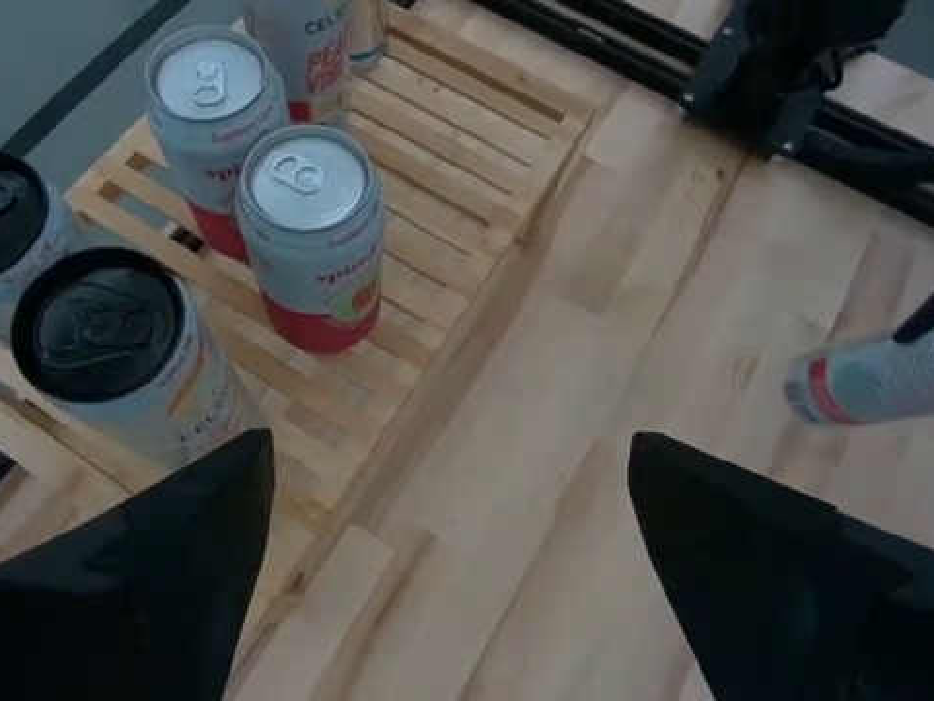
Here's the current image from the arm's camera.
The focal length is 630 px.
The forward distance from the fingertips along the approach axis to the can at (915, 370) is 24.1 cm.
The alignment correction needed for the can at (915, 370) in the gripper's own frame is 28.6 cm right and 7.6 cm down.
